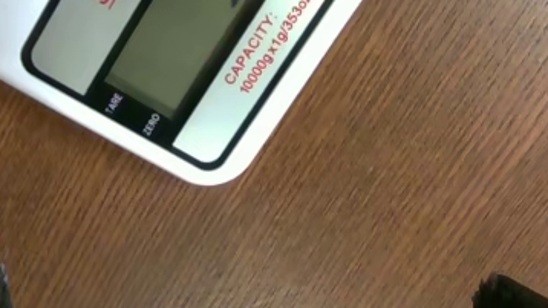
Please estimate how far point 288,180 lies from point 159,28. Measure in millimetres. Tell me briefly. Taking depth into account, point 288,180 and point 159,28 are 60 millimetres apart.
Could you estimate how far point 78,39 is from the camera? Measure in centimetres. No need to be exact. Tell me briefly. Measured from the camera, point 78,39 is 11 centimetres away.
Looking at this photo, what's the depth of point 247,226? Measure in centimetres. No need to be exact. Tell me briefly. In this image, the depth of point 247,226 is roughly 15 centimetres.
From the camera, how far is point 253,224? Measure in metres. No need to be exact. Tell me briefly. Point 253,224 sits 0.15 metres from the camera.
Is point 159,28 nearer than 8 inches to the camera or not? yes
